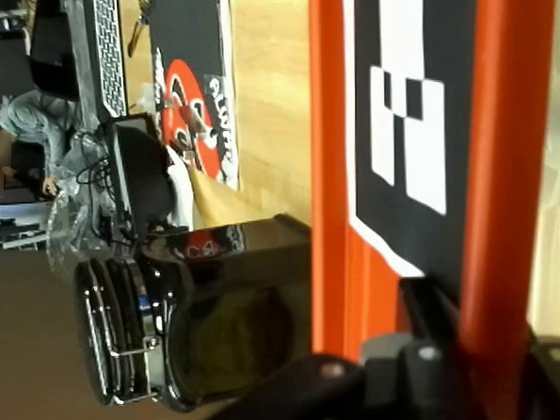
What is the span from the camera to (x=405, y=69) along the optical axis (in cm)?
15.3

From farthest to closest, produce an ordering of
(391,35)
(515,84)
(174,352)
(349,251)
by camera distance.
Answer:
(174,352)
(349,251)
(391,35)
(515,84)

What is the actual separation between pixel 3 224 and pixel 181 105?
3.971 m

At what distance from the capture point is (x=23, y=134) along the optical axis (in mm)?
4182

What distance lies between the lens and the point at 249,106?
2.080 ft

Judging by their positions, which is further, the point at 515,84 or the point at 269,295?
the point at 269,295

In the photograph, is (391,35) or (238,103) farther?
(238,103)

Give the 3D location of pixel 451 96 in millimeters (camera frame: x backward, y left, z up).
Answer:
(-128, -32, 21)

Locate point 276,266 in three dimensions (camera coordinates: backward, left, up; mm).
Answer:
(-499, 2, -41)

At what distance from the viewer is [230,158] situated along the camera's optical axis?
2.280 feet

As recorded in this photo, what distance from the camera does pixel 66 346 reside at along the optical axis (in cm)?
95.0

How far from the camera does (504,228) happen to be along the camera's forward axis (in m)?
0.112

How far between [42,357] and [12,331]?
9.6 cm

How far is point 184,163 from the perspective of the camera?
842 mm

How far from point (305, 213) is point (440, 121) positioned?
1.359 feet

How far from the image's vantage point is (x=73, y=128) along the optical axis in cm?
415.0

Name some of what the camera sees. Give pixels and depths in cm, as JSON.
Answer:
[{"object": "red lid", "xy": [515, 105], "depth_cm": 10.7}]

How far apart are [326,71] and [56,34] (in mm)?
4698
